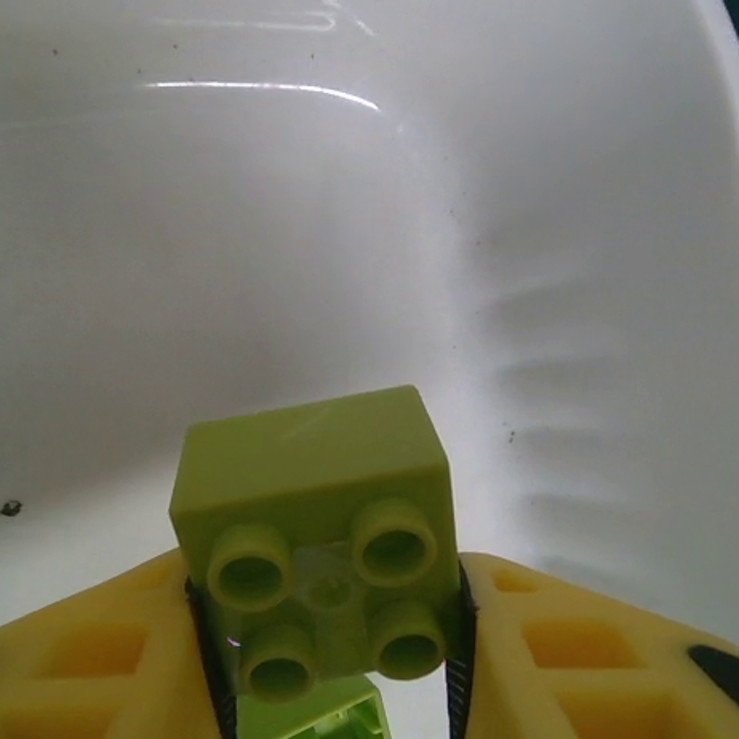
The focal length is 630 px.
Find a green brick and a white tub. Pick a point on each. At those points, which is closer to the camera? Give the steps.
Green brick: pixel (311, 511), depth: about 7.5 cm
White tub: pixel (122, 207), depth: about 11.6 cm
Compare the depths: 7.5 < 11.6
Closer to the camera: green brick
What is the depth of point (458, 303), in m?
0.14
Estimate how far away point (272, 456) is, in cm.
8.1
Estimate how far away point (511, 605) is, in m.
0.07
